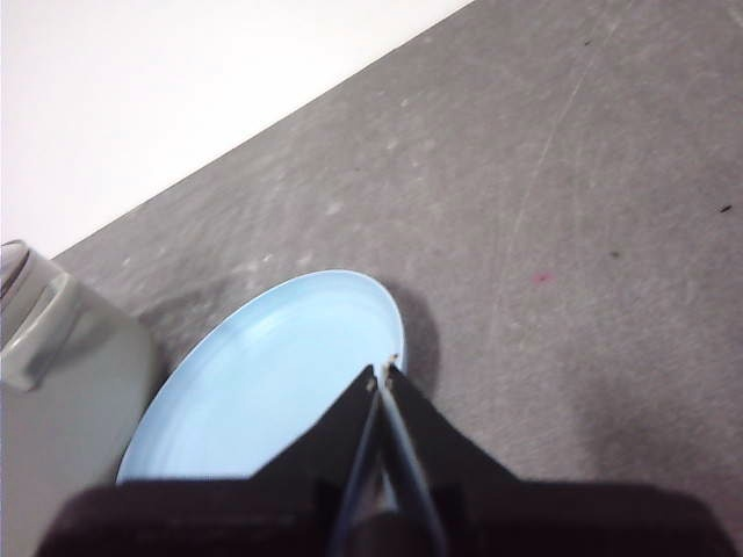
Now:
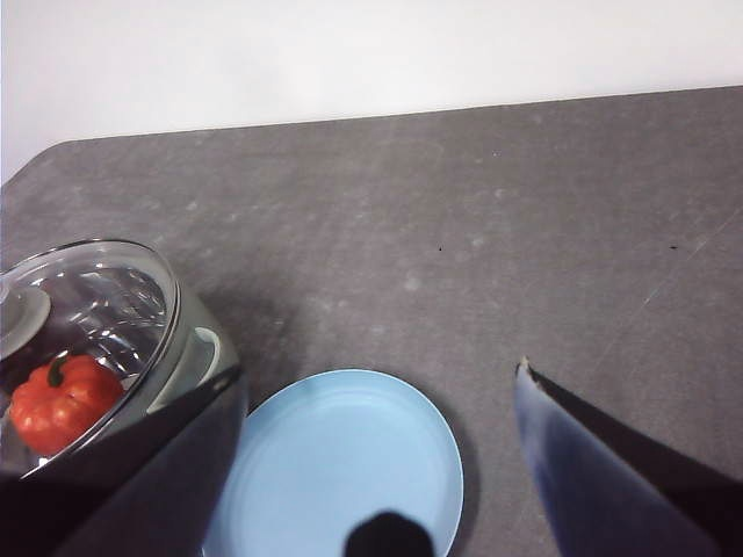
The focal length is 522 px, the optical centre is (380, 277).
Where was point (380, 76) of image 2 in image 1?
[270, 73]
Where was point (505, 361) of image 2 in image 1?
[440, 214]
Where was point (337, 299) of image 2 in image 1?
[262, 257]
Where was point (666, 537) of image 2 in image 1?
on the gripper
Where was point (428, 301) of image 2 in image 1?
[352, 211]
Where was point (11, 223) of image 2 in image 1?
out of view
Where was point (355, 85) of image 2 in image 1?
[252, 94]
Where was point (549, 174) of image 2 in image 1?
[449, 65]
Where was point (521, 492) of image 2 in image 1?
[486, 314]
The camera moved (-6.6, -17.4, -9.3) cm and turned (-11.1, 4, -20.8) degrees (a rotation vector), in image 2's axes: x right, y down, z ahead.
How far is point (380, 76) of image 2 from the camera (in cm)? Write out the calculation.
Match in image 1: (270, 73)
Lens distortion: small
Corrected for the turn = (270, 73) rotated by (11.1, -4, 20.8) degrees = (328, -94)
Parallax in y = -94 - 76 = -170 px
Pixels from centre = -94 - 277 = -371 px
Depth = (focal length * move down - pixels from centre * move ahead) / parallax = (522 * (-17.4) - (-371) * (-9.3)) / (-170) = (-9082.8 - 3450.3) / (-170) = -12533.1 / (-170) = 73.7 cm
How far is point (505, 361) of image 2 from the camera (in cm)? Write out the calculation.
Match in image 1: (440, 214)
Lens distortion: small
Corrected for the turn = (440, 214) rotated by (11.1, -4, 20.8) degrees = (443, 131)
Parallax in y = 131 - 361 = -230 px
Pixels from centre = 131 - 277 = -146 px
Depth = (focal length * move down - pixels from centre * move ahead) / parallax = (522 * (-17.4) - (-146) * (-9.3)) / (-230) = (-9082.8 - 1357.8) / (-230) = -10440.6 / (-230) = 45.4 cm
